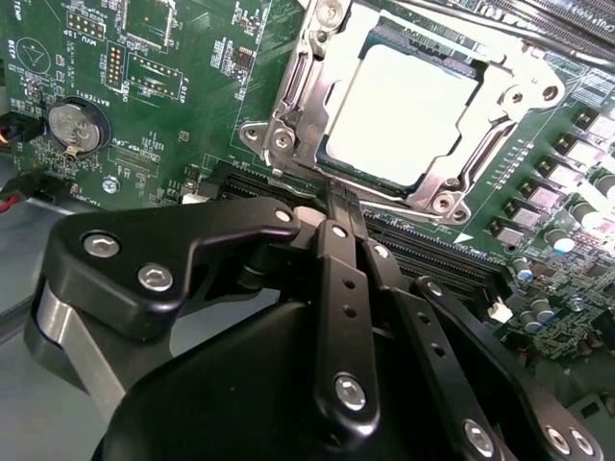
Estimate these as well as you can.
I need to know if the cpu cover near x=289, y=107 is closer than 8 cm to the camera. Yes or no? no
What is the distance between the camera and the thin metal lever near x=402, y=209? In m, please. around 0.161 m
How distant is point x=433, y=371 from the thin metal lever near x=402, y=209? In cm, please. around 9.4 cm
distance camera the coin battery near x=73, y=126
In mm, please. around 148 mm
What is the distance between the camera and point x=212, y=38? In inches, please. around 5.2 in
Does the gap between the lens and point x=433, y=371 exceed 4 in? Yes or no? no
